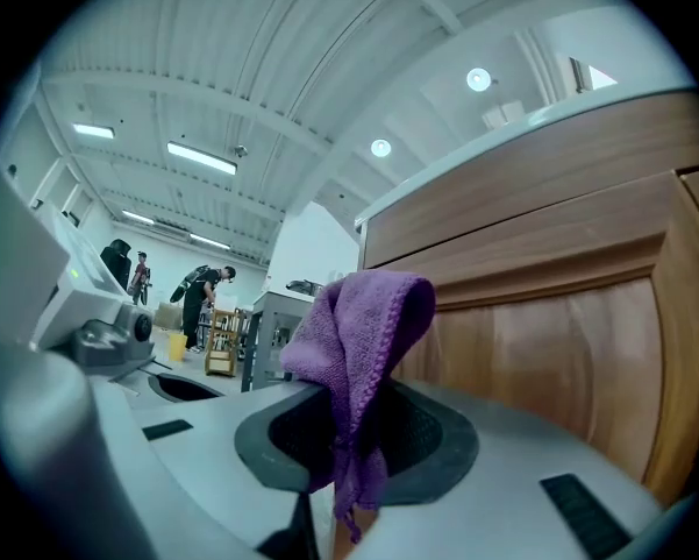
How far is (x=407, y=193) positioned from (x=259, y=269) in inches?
225.99

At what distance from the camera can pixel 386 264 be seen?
0.173m

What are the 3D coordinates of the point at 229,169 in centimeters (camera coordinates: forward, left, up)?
(198.8, 167.8, 154.9)

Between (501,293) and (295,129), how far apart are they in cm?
257.1

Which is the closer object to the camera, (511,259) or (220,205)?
(511,259)

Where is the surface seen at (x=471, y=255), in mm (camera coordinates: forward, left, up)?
(104, -83, 17)

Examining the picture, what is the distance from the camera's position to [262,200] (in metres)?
3.174

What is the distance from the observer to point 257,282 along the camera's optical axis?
502.9 centimetres

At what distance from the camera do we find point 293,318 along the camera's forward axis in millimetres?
890

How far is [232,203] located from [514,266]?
13.177 feet

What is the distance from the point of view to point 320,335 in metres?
0.098

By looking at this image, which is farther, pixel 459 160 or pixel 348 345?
pixel 459 160

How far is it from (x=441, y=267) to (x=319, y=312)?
94mm

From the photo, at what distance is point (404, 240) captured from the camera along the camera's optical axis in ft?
0.531

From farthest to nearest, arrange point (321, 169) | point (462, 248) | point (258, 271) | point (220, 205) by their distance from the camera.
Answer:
point (258, 271) → point (220, 205) → point (321, 169) → point (462, 248)

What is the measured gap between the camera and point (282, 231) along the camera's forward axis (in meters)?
3.085

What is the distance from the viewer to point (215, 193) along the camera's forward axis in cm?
276.5
